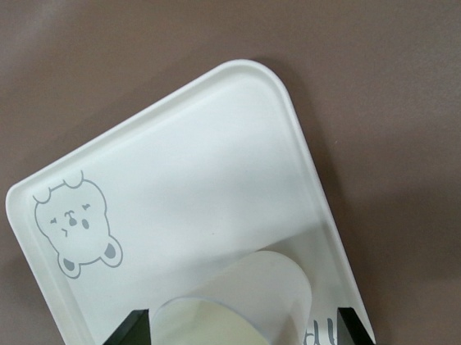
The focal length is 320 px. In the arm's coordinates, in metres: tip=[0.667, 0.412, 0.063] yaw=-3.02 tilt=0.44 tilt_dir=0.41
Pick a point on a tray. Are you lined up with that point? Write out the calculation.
Tray: pixel (205, 180)
Spot straight below the gripper: (285, 263)
Gap right in the picture: about -0.061 m
Gap up in the picture: about 0.055 m
Picture right, in the arm's axes = (cos(yaw), sin(yaw)) = (cos(-3.02), sin(-3.02)) = (-0.993, -0.121)
Picture up, in the arm's axes = (-sin(yaw), cos(yaw)) = (0.121, -0.993)
Move = gap right * picture right + gap up * picture up = -0.061 * (-0.993, -0.121) + 0.055 * (0.121, -0.993) = (0.067, -0.047) m
New position = tip + move = (0.667, 0.412) + (0.067, -0.047) = (0.734, 0.365) m
Length of the move = sqrt(0.067^2 + (-0.047)^2) = 0.082 m
Lined up (within 0.02 m)? 0.082 >= 0.02, so no
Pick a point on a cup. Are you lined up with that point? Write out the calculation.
Cup: pixel (226, 338)
Spot straight below the gripper: (285, 263)
Gap right in the picture: about -0.017 m
Gap up in the picture: about -0.027 m
Picture right, in the arm's axes = (cos(yaw), sin(yaw)) = (cos(-3.02), sin(-3.02)) = (-0.993, -0.121)
Picture up, in the arm's axes = (-sin(yaw), cos(yaw)) = (0.121, -0.993)
Move = gap right * picture right + gap up * picture up = -0.017 * (-0.993, -0.121) + (-0.027) * (0.121, -0.993) = (0.014, 0.029) m
New position = tip + move = (0.667, 0.412) + (0.014, 0.029) = (0.681, 0.441) m
Length of the move = sqrt(0.014^2 + 0.029^2) = 0.032 m
Lined up (within 0.02 m)? 0.032 >= 0.02, so no
